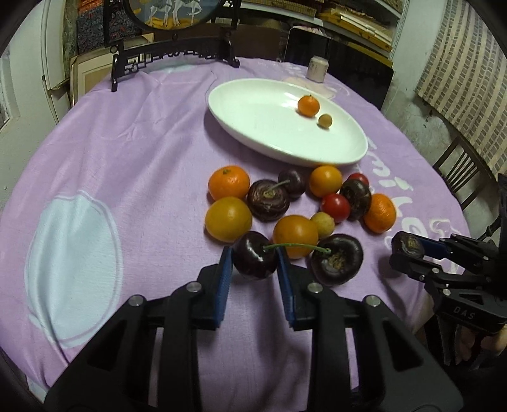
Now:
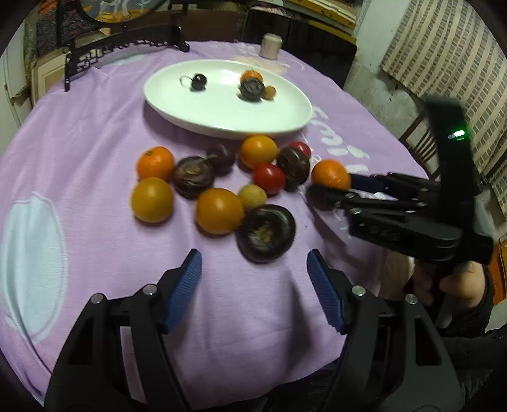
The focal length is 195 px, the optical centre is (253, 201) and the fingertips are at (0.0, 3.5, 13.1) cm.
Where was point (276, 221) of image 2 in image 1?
[349, 250]
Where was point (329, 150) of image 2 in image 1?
[380, 181]
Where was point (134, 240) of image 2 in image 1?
[205, 258]
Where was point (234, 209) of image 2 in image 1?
[311, 236]
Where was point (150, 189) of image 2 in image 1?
[230, 209]
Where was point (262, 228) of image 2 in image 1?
[336, 255]
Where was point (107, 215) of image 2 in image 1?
[173, 229]
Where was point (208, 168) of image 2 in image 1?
[283, 193]
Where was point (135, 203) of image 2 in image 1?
[213, 222]
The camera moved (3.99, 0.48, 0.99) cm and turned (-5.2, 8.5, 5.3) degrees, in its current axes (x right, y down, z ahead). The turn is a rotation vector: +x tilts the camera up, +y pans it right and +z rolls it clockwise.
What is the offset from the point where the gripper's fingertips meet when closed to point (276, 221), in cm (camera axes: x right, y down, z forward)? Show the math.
Same point in image 1: (349, 250)
Lens distortion: too large to triangulate
Estimated depth ~ 14.0 cm
Right of the camera = (x - centre x) * depth / focal length = (276 - 253) * 14.0 / 195 = 1.7 cm
Down from the camera = (y - centre y) * depth / focal length = (221 - 201) * 14.0 / 195 = 1.4 cm
From the fingertips = (right, down, depth) - fingertips = (1.7, 1.4, 14.0) - (0.0, 3.5, 13.1) = (1.7, -2.1, 0.9) cm
If I closed now, would that point be between the fingertips? maybe
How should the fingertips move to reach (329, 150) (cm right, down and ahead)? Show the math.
Same point in image 1: (380, 181)
Lens distortion: too large to triangulate
Estimated depth ~ 26.7 cm
Right of the camera ~ 11.2 cm
Down from the camera ~ -7.6 cm
From the fingertips = (right, down, depth) - fingertips = (11.2, -7.6, 26.7) - (0.0, 3.5, 13.1) = (11.2, -11.1, 13.6) cm
If I closed now, would that point be between the fingertips? no
